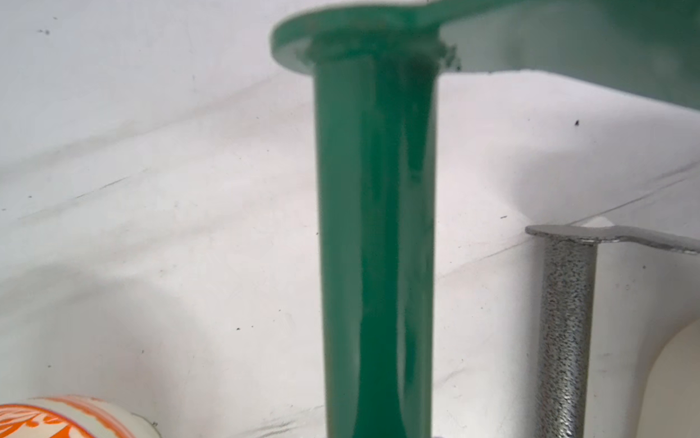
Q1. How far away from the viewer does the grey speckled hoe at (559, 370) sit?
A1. Approximately 16.6 cm.

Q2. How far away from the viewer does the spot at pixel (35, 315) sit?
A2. Approximately 22.9 cm.

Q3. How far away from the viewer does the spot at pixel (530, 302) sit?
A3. Approximately 19.1 cm.

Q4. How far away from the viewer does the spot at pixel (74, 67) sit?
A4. Approximately 22.3 cm.

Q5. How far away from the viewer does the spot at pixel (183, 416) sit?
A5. Approximately 21.8 cm.

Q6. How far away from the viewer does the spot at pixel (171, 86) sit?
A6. Approximately 21.5 cm.

